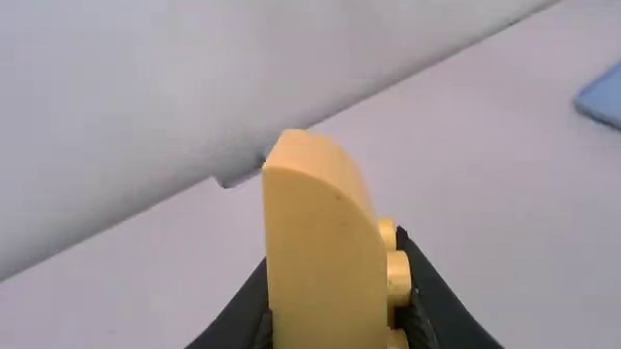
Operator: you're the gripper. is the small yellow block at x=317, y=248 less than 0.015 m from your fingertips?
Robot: no
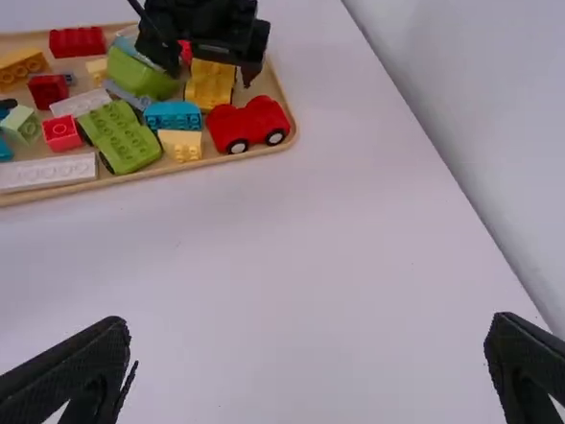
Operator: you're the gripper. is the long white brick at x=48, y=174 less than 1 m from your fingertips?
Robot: yes
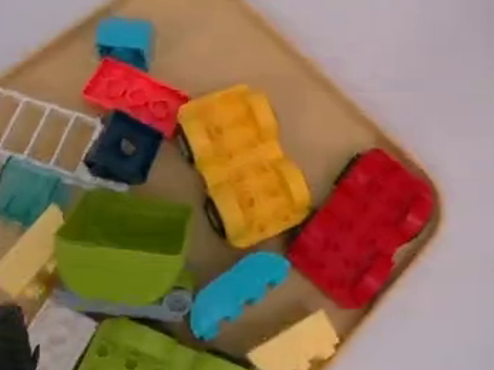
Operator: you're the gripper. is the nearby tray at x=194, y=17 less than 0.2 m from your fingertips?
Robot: no
